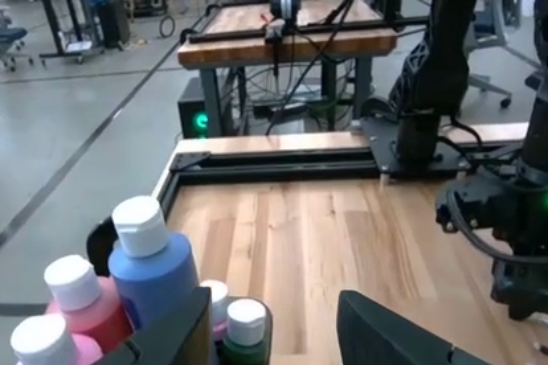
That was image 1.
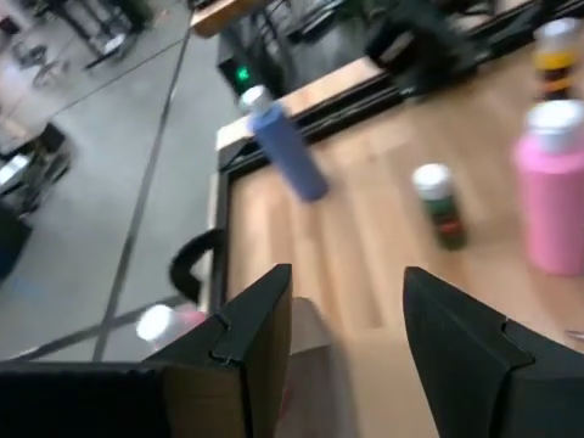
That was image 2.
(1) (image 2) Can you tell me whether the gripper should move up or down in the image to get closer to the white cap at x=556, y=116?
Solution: up
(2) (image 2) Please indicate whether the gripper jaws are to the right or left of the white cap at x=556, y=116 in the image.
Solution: left
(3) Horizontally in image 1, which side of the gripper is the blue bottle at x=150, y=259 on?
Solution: left
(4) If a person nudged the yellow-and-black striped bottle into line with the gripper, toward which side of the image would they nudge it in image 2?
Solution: left
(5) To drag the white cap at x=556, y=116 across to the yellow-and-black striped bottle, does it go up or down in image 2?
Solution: up
